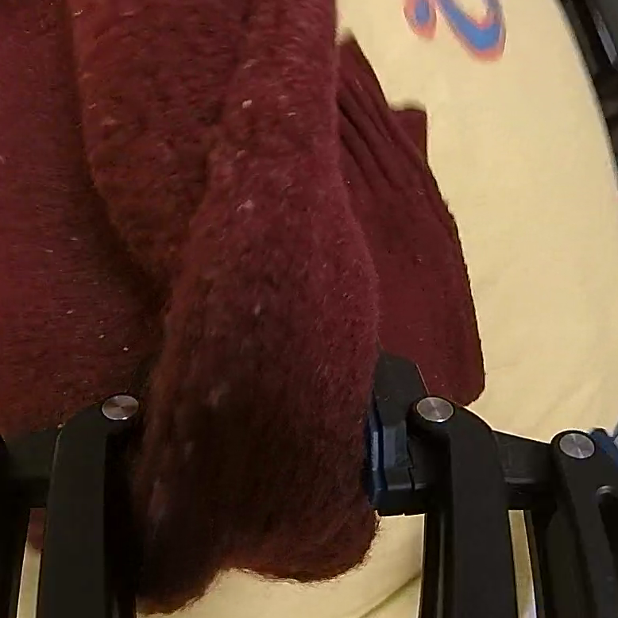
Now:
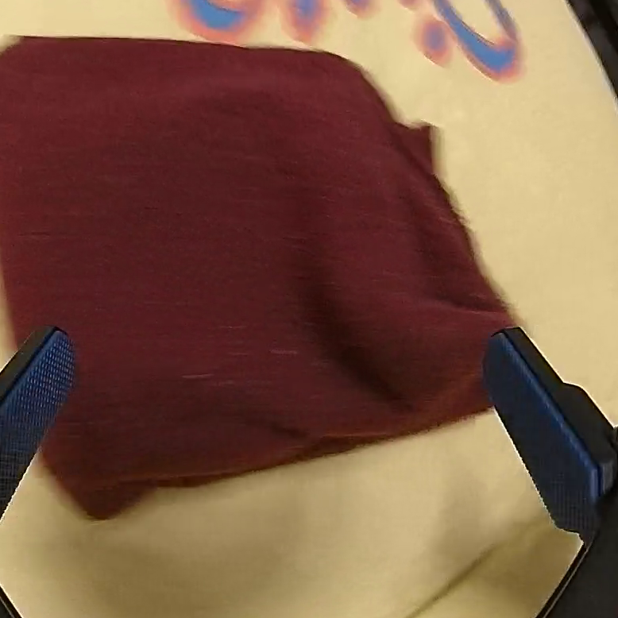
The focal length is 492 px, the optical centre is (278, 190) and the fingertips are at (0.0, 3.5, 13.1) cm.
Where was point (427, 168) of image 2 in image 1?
[412, 153]
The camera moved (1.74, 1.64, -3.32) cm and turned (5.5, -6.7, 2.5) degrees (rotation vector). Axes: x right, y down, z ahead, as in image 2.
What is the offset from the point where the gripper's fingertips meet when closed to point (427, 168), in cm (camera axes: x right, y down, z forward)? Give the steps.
Same point in image 1: (412, 153)
Lens distortion: small
Without the rotation = (412, 153) rotated by (-5.5, 6.7, -2.5) degrees = (475, 193)
Parallax in x = 475 - 427 = 48 px
Pixels from centre = 475 - 278 = 197 px
Depth = (focal length · move right - pixels from centre · move ahead) / parallax = (492 · 1.74 - 197 · (-3.32)) / 48 = (856.08 - (-654.04)) / 48 = 1510.12 / 48 = 31.5 cm
Right of the camera ≈ 9.9 cm
Down from the camera ≈ -1.5 cm
From the fingertips = (right, down, depth) - fingertips = (9.9, -1.5, 31.5) - (0.0, 3.5, 13.1) = (9.9, -5.0, 18.4) cm
Between the fingers? no
